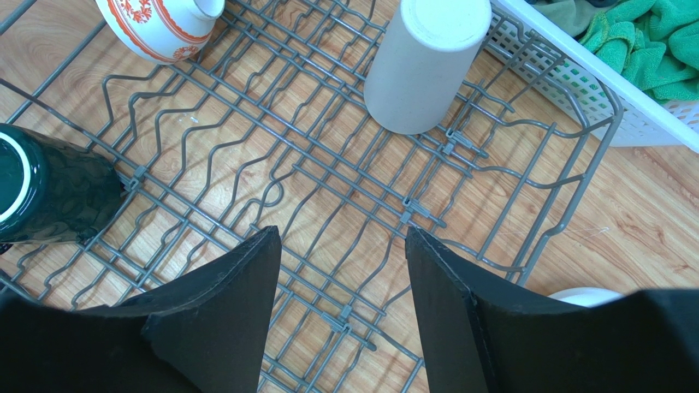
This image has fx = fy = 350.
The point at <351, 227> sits 343 mm from the camera.
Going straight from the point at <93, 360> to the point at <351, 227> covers 300 mm.
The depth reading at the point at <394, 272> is 338 mm.
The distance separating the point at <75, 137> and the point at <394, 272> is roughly 335 mm.
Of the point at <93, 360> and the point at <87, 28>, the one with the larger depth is the point at <87, 28>.
